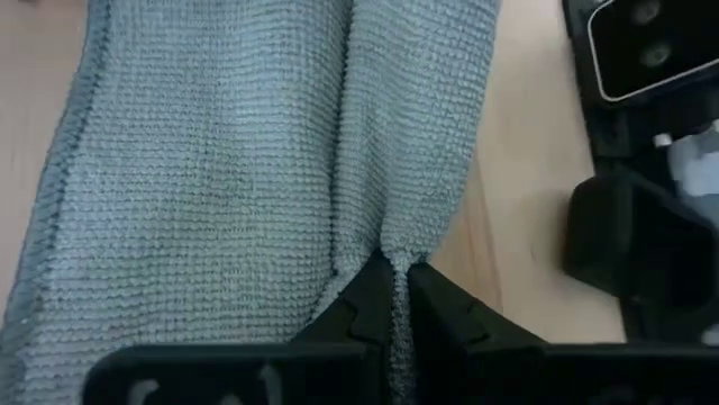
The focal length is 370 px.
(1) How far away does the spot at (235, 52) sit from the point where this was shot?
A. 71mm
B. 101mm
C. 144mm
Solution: B
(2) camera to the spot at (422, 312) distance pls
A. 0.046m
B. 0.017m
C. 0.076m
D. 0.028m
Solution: C
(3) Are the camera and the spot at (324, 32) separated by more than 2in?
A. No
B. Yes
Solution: B
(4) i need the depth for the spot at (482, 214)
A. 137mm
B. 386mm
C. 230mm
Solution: A
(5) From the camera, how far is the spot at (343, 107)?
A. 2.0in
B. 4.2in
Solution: B
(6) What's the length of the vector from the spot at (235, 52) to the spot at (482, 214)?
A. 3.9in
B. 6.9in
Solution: A
